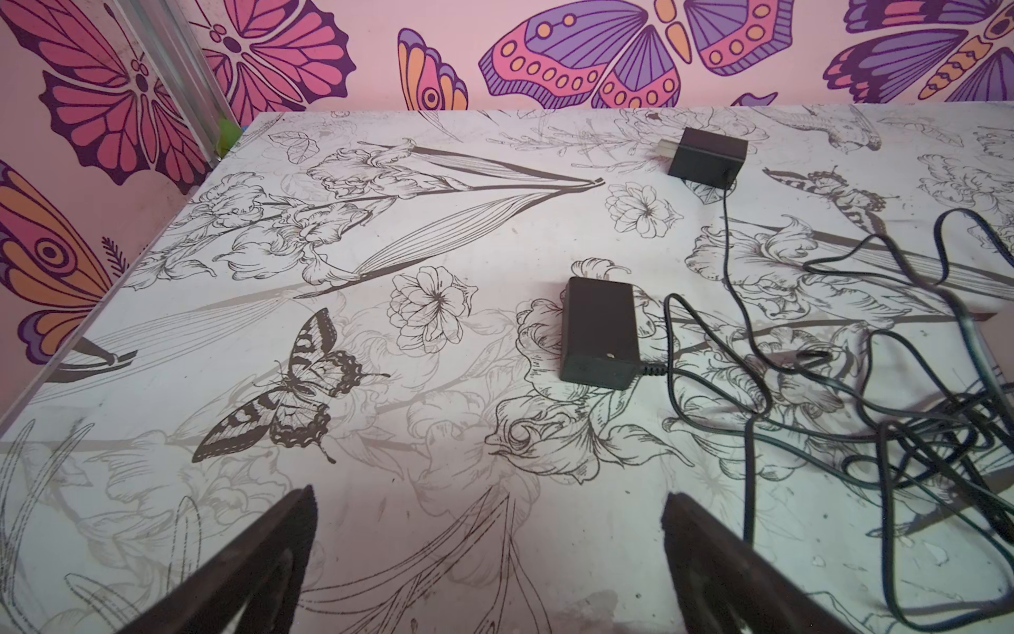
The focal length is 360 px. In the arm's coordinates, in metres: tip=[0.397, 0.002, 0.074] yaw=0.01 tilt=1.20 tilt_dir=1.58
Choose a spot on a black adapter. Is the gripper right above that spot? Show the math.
Black adapter: pixel (600, 353)
Where the gripper would land: (485, 561)
Gap right in the picture ≈ 0.055 m
Gap up in the picture ≈ 0.071 m
Picture right, in the arm's axes = (cos(yaw), sin(yaw)) = (cos(0.01), sin(0.01)) = (1.000, 0.010)
Picture up, in the arm's axes = (-sin(yaw), cos(yaw)) = (-0.010, 1.000)
Move = gap right × picture right + gap up × picture up = 0.055 × (1.000, 0.010) + 0.071 × (-0.010, 1.000) = (0.054, 0.072) m
Goal = tip + move = (0.397, 0.002) + (0.054, 0.072) = (0.451, 0.074) m
Distance to move = √(0.054² + 0.072²) = 0.090 m
Lined up (within 0.02 m)? 0.090 ≥ 0.02, so no
